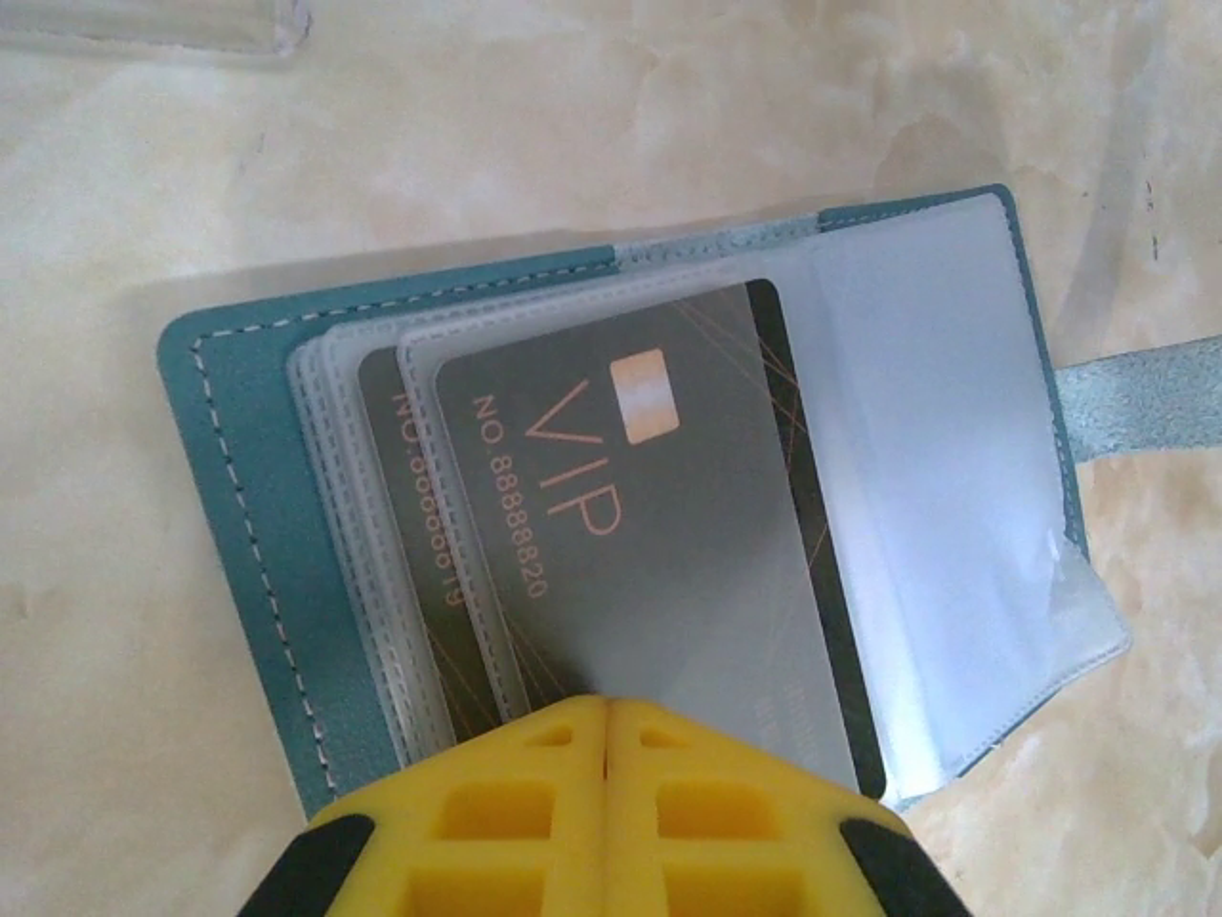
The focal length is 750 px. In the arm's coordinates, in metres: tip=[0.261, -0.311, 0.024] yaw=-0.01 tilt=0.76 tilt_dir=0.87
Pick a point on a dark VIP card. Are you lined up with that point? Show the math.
Dark VIP card: pixel (634, 457)
Going straight down, the gripper lands at: (560, 720)
Offset right in the picture ≈ 0.003 m
Offset up in the picture ≈ 0.035 m
Picture right, in the arm's axes = (cos(yaw), sin(yaw)) = (cos(-0.01), sin(-0.01)) = (1.000, -0.010)
Picture up, in the arm's axes = (-sin(yaw), cos(yaw)) = (0.010, 1.000)
Move = offset right × picture right + offset up × picture up = 0.003 × (1.000, -0.010) + 0.035 × (0.010, 1.000) = (0.003, 0.035) m
Target = tip + move = (0.261, -0.311) + (0.003, 0.035) = (0.264, -0.276) m
Distance to move = √(0.003² + 0.035²) = 0.035 m
Lined up (within 0.02 m)? 0.035 ≥ 0.02, so no
